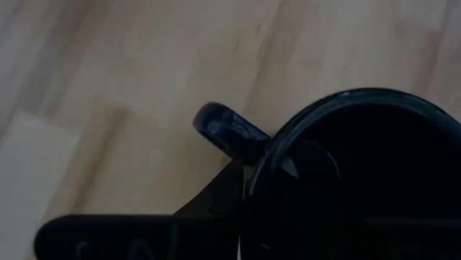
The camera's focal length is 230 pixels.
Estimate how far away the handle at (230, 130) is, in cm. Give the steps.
Physical size ≈ 1.7 cm
Endpoints: (219, 148), (241, 116)
Apparent size = √((241 - 219)² + (148 - 116)²) = 39 px
Depth = focal length · physical size / apparent size = 230 · 1.7 / 39 = 10.0 cm
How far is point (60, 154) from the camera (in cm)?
14.6
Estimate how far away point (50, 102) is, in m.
0.148
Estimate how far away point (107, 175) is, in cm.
14.9
